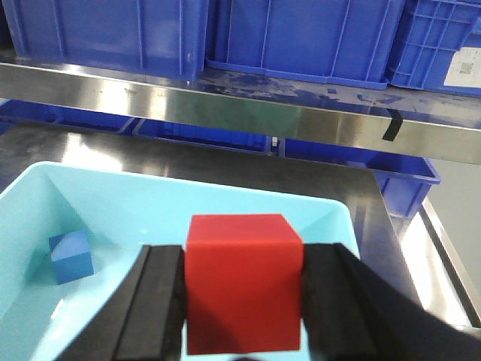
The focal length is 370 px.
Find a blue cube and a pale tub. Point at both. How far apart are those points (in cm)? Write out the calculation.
Blue cube: pixel (72, 256), depth ≈ 35.9 cm
Pale tub: pixel (158, 199), depth ≈ 38.1 cm
Offset across the image ≈ 9.4 cm
Depth offset = 38.1 - 35.9 = 2.2 cm
Straight-line distance = √(offset across the image² + depth offset²) = √(9.4² + 2.2²) = 9.7 cm
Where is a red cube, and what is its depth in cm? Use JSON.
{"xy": [242, 278], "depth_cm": 10.1}
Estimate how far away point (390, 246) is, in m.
0.466
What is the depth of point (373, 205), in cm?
53.1
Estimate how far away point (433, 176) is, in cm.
106.7
